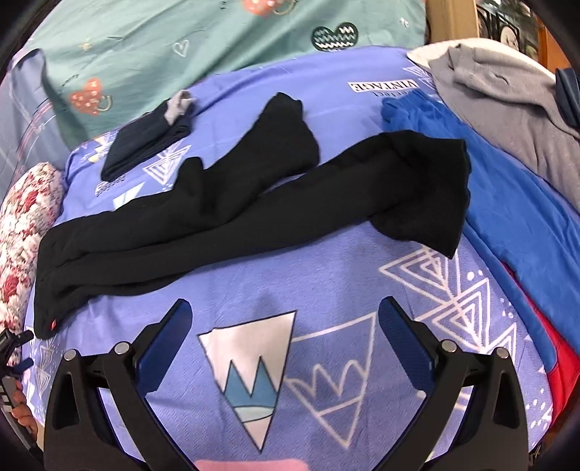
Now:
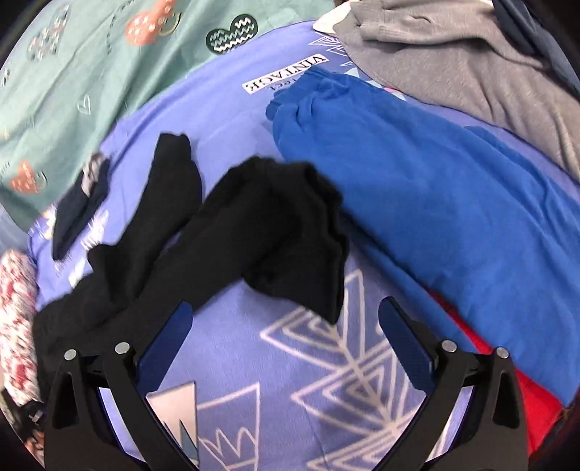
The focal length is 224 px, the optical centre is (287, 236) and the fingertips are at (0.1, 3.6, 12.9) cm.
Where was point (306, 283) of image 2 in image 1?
[435, 230]
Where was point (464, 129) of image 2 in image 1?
[519, 169]
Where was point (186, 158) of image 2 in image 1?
[299, 121]
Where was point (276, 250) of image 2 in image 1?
[405, 203]
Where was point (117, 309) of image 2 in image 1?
[202, 227]
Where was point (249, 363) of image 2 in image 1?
[366, 293]
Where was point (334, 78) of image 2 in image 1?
[433, 103]
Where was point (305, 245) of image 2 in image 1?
[438, 202]
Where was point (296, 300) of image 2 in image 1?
[423, 242]
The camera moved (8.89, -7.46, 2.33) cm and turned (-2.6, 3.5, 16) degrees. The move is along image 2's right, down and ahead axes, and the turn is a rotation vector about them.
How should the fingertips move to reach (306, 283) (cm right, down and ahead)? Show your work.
Match in image 1: (435, 230)
Lens distortion: too large to triangulate
Estimated depth ~ 13.7 cm
Right of the camera = (x - centre x) * depth / focal length = (306 - 287) * 13.7 / 224 = 1.2 cm
Down from the camera = (y - centre y) * depth / focal length = (283 - 236) * 13.7 / 224 = 2.9 cm
From the fingertips = (right, down, depth) - fingertips = (1.2, 2.9, 13.7) - (0.1, 3.6, 12.9) = (1.1, -0.7, 0.8) cm
Between the fingers? maybe
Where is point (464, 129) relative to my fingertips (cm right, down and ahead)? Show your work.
Match in image 1: (519, 169)
Lens distortion: too large to triangulate
Estimated depth ~ 15.7 cm
Right of the camera ~ 18.5 cm
Down from the camera ~ -11.3 cm
From the fingertips = (right, down, depth) - fingertips = (18.5, -11.3, 15.7) - (0.1, 3.6, 12.9) = (18.4, -14.9, 2.8) cm
Between the fingers? no
